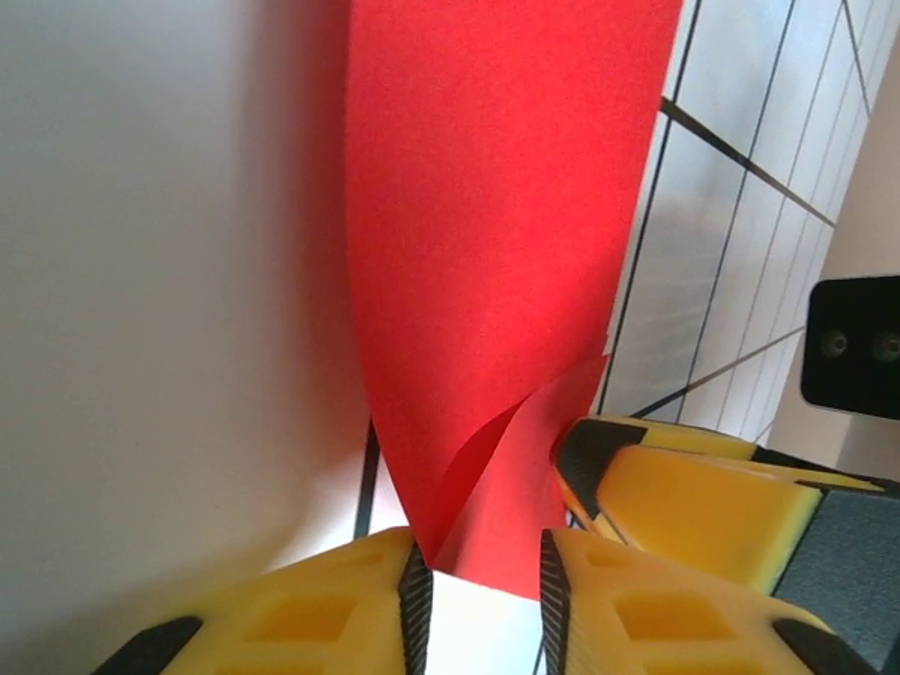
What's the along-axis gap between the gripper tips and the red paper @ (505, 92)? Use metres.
Approximately 0.029 metres

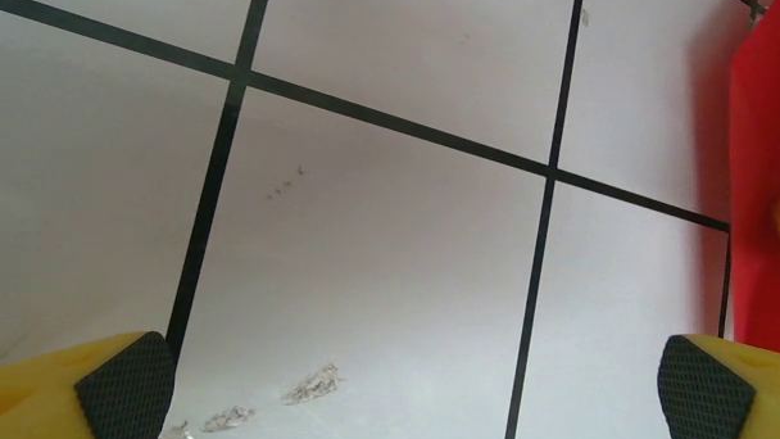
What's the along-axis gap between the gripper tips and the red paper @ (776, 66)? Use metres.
Approximately 0.120 metres

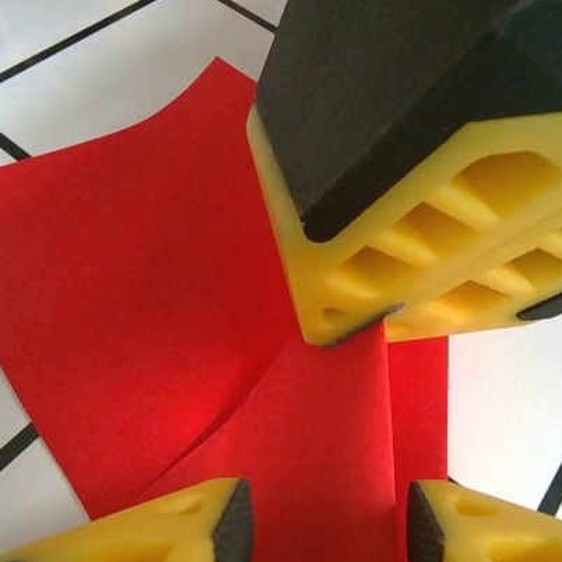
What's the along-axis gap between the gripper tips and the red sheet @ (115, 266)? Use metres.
Approximately 0.064 metres

